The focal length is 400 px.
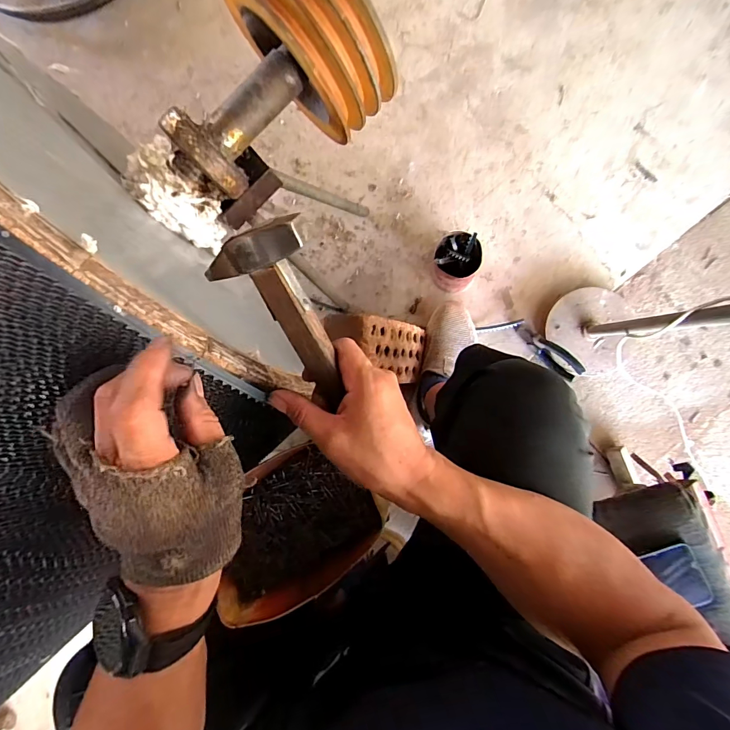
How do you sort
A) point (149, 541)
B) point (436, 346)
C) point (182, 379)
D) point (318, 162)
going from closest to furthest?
point (149, 541) < point (182, 379) < point (436, 346) < point (318, 162)

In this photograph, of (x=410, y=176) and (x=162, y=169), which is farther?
(x=410, y=176)

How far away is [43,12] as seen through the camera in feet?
3.085

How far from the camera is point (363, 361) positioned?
1.028 feet

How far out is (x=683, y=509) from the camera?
1.676 feet

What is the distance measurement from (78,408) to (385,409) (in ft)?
0.617

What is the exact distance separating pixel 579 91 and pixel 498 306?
1.510ft

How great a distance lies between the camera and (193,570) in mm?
243

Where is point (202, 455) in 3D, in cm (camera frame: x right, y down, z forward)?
(-9.7, 5.4, 24.9)

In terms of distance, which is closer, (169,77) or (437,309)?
(437,309)

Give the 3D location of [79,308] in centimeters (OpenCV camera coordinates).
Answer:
(-16.7, -3.4, 24.3)

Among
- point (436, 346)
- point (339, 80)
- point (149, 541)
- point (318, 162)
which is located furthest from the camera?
point (318, 162)

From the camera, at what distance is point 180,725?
28.4cm

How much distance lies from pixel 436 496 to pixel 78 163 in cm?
45.1

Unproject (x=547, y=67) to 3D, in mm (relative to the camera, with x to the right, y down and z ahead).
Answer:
(371, -604, 793)

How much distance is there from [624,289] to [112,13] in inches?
50.95

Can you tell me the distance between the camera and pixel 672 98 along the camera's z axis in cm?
75.2

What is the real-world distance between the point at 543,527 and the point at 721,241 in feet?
2.516

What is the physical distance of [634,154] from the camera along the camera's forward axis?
2.499 feet

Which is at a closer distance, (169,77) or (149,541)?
(149,541)

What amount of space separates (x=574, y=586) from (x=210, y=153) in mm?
525

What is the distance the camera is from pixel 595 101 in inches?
30.49

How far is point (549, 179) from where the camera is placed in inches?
31.29
